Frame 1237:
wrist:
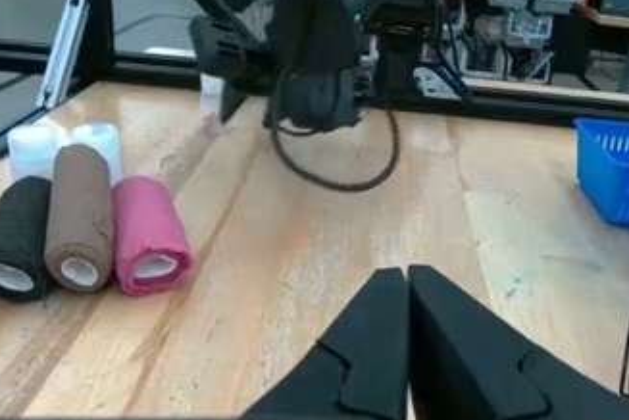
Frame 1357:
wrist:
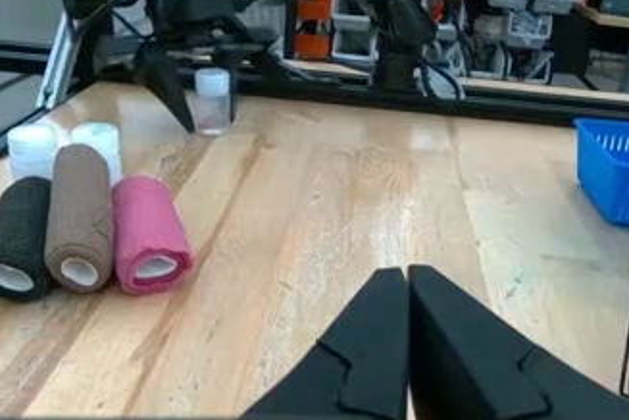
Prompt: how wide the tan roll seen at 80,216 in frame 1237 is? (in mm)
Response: 36 millimetres

